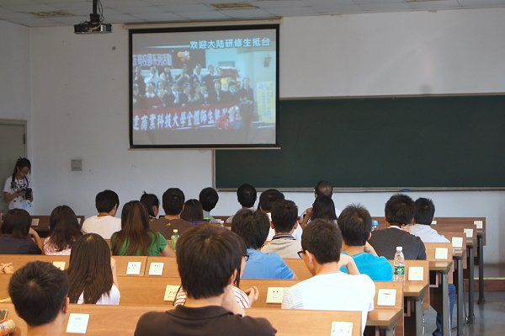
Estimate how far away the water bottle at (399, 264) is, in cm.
676.7
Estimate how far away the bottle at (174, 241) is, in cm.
865.4
